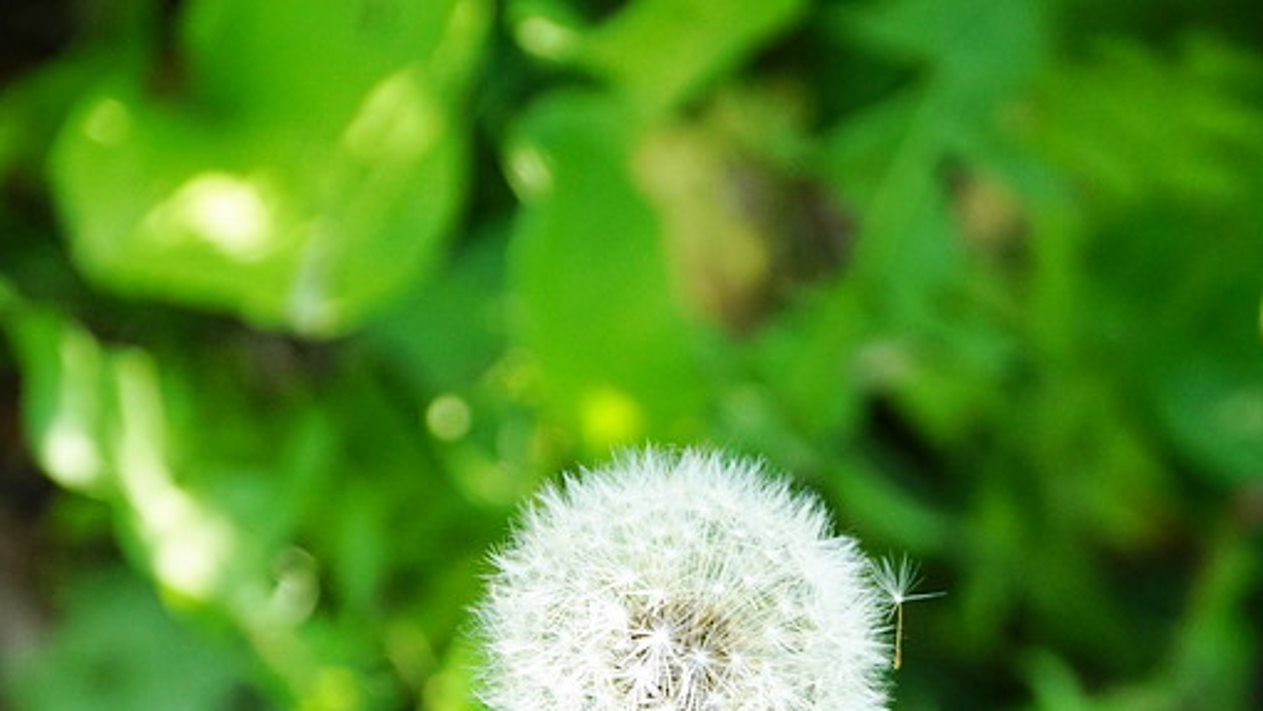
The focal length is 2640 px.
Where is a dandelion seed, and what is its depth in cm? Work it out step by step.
Pixel: (897, 598)
Opposite edges: (897, 558), (900, 667)
Size in the image = sqrt((900 - 897)**2 + (667 - 558)**2) = 109 px
True size ~ 1.2 cm
Distance = focal length * true size / size in the image = 2640 * 1.2 / 109 = 29.1 cm
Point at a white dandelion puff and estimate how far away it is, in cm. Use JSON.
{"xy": [682, 660], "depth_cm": 25.9}
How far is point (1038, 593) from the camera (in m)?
0.479
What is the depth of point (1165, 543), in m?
0.517
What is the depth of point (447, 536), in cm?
45.1
